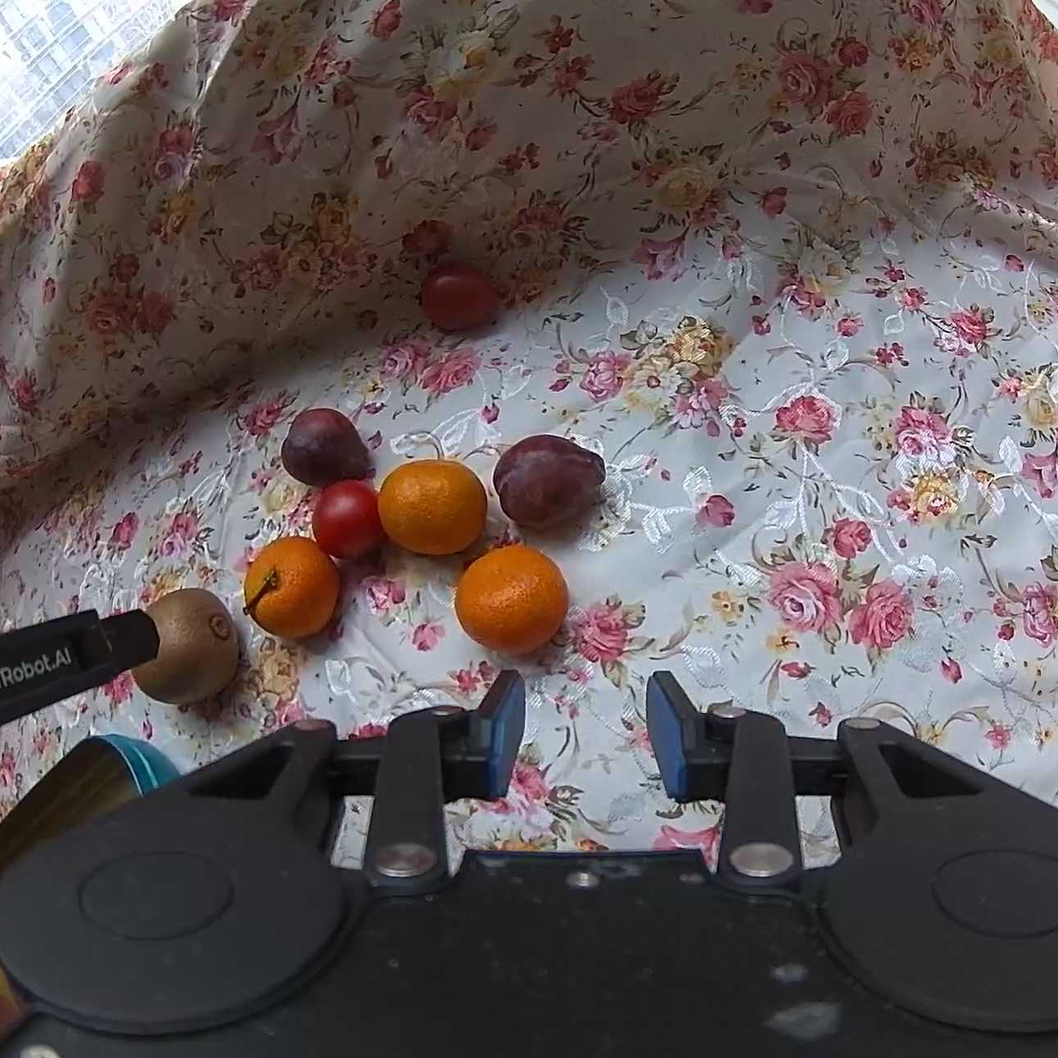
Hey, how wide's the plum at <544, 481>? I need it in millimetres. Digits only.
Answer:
40
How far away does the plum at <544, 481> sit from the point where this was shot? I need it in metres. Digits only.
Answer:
0.229
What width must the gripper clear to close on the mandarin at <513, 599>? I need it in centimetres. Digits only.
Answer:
4.1
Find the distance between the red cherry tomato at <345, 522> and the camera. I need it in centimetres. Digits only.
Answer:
23.9
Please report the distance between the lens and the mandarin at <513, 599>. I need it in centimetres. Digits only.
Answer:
21.1
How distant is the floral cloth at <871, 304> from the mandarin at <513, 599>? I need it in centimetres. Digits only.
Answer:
22.6
